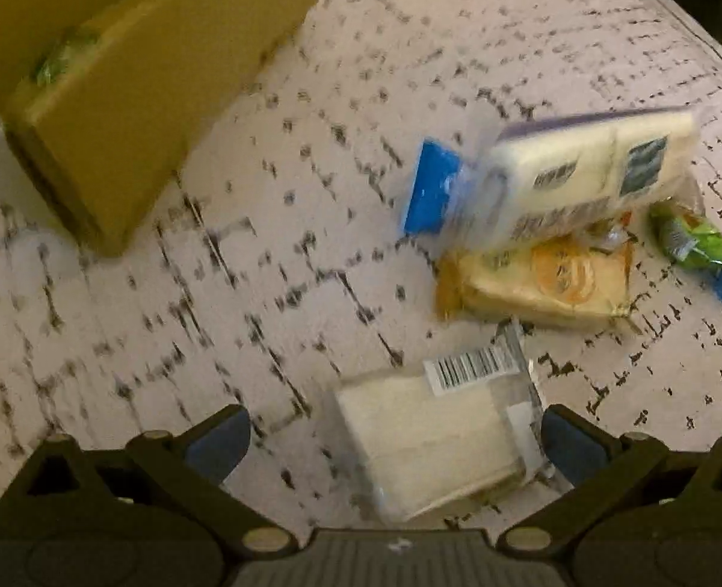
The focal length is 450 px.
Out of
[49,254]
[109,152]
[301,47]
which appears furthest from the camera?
[301,47]

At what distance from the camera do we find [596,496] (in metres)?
0.065

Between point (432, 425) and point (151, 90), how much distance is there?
15.4 cm

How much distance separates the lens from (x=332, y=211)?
7.65 inches

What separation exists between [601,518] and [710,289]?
217mm

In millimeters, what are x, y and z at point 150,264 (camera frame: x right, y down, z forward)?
(-90, -12, 176)

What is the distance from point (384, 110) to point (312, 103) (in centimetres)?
3.8

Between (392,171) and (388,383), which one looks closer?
(388,383)

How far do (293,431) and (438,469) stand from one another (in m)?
0.052

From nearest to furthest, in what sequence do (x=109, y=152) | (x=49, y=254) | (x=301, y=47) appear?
(x=109, y=152)
(x=49, y=254)
(x=301, y=47)

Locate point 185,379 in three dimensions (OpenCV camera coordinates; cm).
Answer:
(-6.6, 3.2, 15.6)

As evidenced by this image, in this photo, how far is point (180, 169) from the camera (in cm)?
19.8

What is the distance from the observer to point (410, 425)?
142mm

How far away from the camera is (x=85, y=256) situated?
175 mm

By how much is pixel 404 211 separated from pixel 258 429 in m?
0.112

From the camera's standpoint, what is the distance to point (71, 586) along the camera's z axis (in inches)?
1.66

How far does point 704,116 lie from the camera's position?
27.9cm

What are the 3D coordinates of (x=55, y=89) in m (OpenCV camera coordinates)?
(-0.089, -0.058, 0.096)

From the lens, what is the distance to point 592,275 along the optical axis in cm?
17.0

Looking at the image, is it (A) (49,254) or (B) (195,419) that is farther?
(A) (49,254)

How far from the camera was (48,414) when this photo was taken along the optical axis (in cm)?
14.2

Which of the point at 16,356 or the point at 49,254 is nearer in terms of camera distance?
the point at 16,356

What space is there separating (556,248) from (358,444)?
110mm
